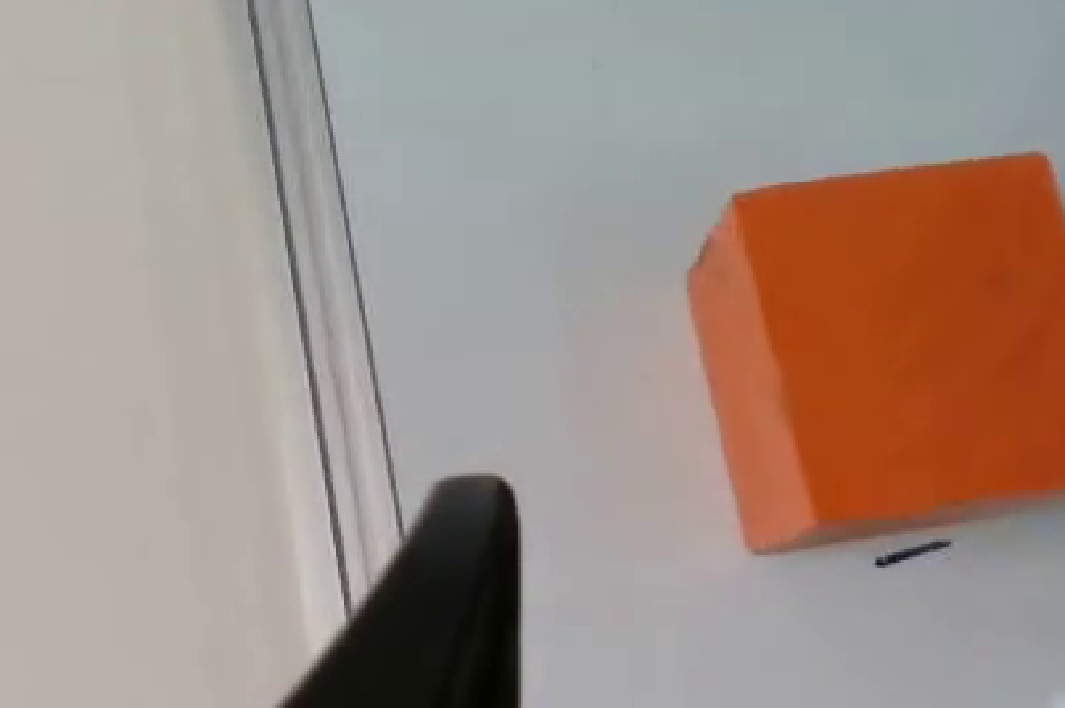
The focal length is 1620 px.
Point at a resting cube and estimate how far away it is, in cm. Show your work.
Pixel: (905, 342)
Opposite edges: (869, 174), (946, 517)
Apparent span = √((946 − 869)² + (517 − 174)²) = 352 px
Real span ≈ 5.0 cm
Distance from the camera = focal length × real span / apparent span = 1620 × 5.0 / 352 = 23.0 cm
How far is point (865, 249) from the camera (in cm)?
23.8
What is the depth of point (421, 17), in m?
0.300
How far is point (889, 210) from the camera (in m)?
0.240
